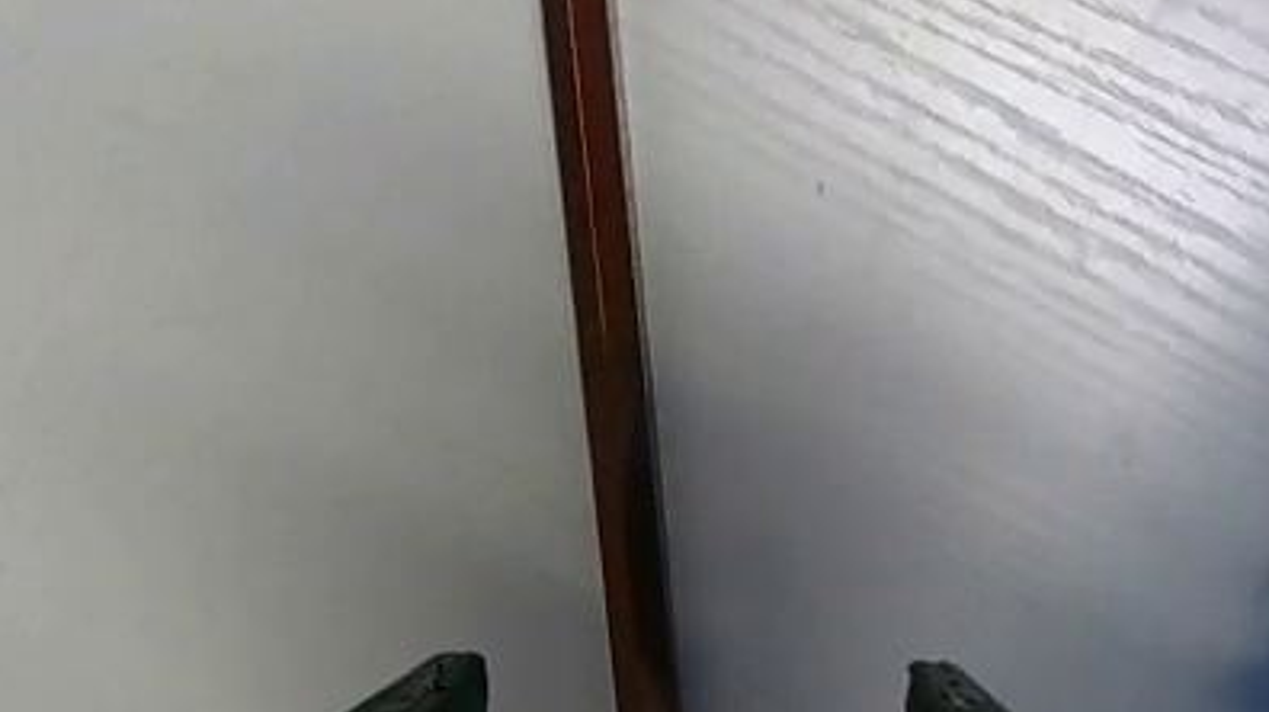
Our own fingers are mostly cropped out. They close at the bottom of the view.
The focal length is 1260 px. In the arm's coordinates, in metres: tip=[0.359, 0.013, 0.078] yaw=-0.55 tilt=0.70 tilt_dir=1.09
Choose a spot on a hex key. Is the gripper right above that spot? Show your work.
Hex key: pixel (584, 101)
Where the gripper would land: (727, 580)
Offset right in the picture ~ -0.020 m
Offset up in the picture ~ 0.075 m
Picture right, in the arm's axes = (cos(yaw), sin(yaw)) = (cos(-0.55), sin(-0.55)) = (0.853, -0.523)
Picture up, in the arm's axes = (-sin(yaw), cos(yaw)) = (0.523, 0.853)
Move = offset right * picture right + offset up * picture up = -0.020 * (0.853, -0.523) + 0.075 * (0.523, 0.853) = (0.022, 0.074) m
Goal = tip + move = (0.359, 0.013) + (0.022, 0.074) = (0.381, 0.087) m
Distance to move = sqrt(0.022**2 + 0.074**2) = 0.077 m
Lined up (within 0.02 m)? 0.077 >= 0.02, so no
